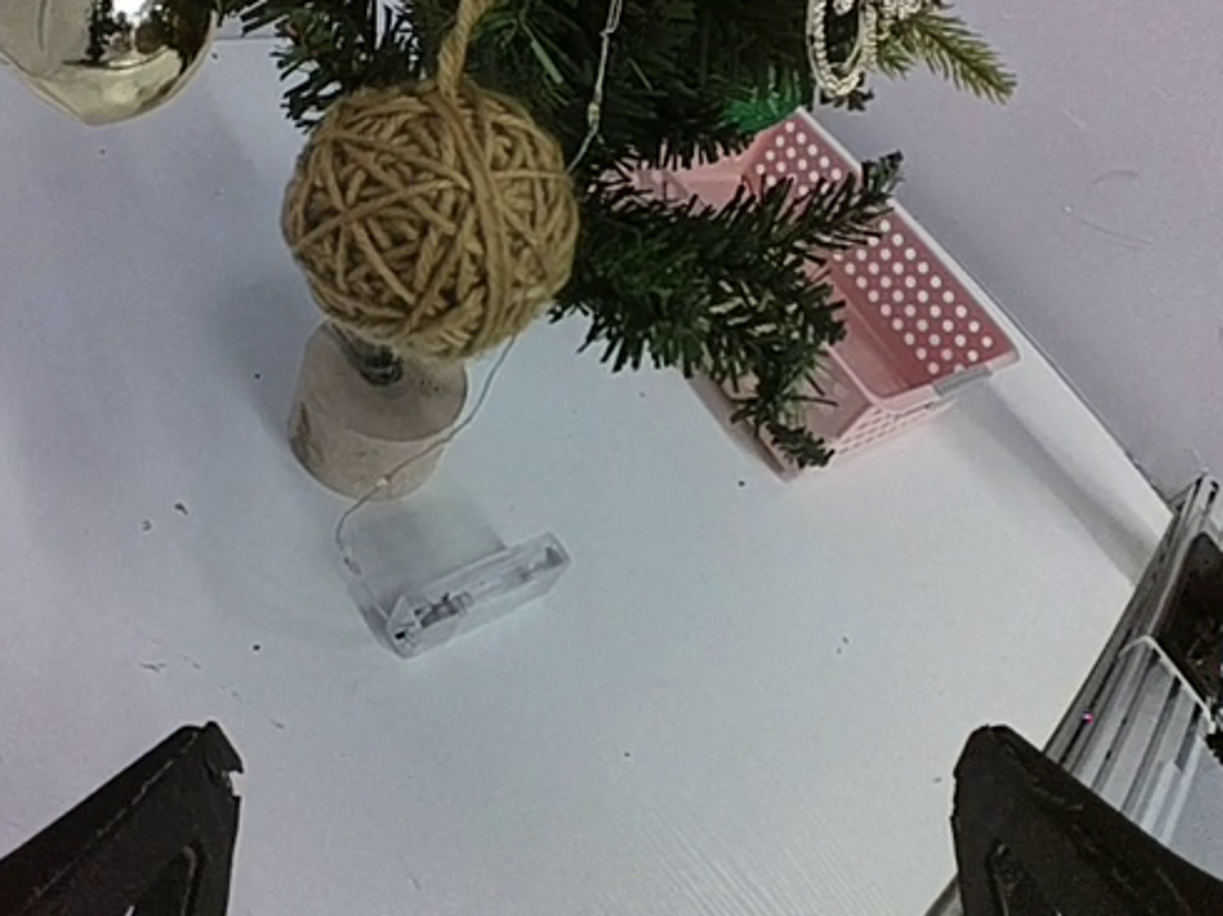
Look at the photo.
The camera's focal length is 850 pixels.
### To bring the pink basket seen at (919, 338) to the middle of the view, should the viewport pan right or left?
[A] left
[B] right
B

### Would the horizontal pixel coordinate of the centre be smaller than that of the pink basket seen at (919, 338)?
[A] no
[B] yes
B

